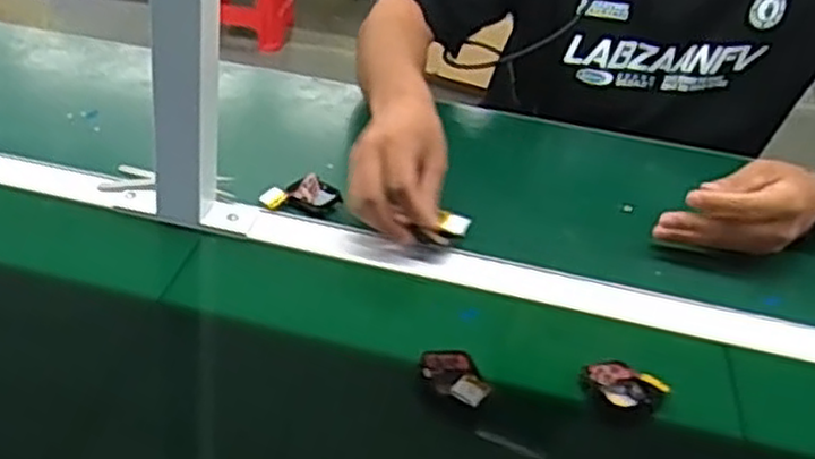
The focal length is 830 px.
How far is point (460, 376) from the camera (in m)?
0.551
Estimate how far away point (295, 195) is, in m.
0.720
